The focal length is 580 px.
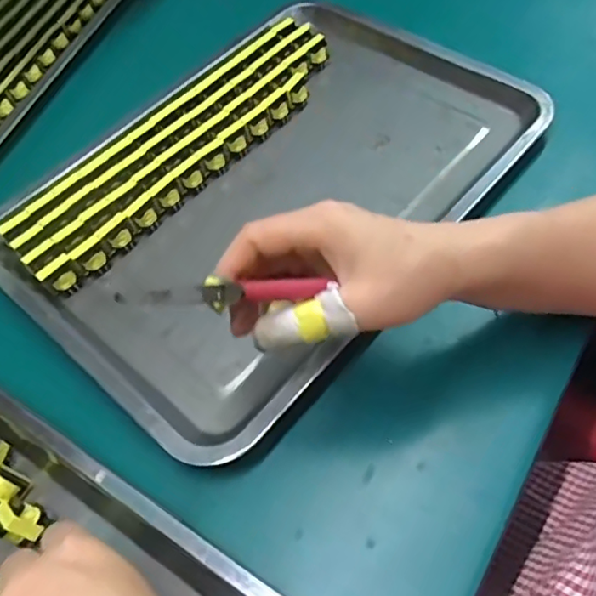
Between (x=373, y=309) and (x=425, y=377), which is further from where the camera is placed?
(x=425, y=377)

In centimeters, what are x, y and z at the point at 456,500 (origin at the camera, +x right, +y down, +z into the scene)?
(8.8, 11.2, 31.6)

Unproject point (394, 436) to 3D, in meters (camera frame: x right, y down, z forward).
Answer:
(0.057, 0.081, 0.338)

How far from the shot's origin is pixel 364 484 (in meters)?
0.328

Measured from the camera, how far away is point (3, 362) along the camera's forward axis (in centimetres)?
40.6

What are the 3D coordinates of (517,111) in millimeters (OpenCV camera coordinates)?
(182, -154, 462)

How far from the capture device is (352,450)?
0.337 m

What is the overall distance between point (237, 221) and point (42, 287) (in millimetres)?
146

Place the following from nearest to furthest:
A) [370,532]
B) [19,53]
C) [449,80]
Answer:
1. [370,532]
2. [449,80]
3. [19,53]

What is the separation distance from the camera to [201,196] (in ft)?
1.554

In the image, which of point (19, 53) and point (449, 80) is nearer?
point (449, 80)

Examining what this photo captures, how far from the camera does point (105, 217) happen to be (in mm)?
445

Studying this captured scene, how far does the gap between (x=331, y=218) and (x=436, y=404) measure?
0.143m

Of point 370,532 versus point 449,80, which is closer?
point 370,532

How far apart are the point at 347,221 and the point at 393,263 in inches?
1.16

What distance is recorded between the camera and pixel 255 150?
1.616ft

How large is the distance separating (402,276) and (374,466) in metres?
0.128

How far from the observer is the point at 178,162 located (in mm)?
463

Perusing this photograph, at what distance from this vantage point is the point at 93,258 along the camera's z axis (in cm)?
42.8

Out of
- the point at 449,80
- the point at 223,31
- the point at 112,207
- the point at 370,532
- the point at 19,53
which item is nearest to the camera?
the point at 370,532

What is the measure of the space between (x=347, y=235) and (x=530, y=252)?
9.4 centimetres

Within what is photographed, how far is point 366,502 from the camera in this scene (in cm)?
32.3

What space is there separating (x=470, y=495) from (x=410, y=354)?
8.8cm
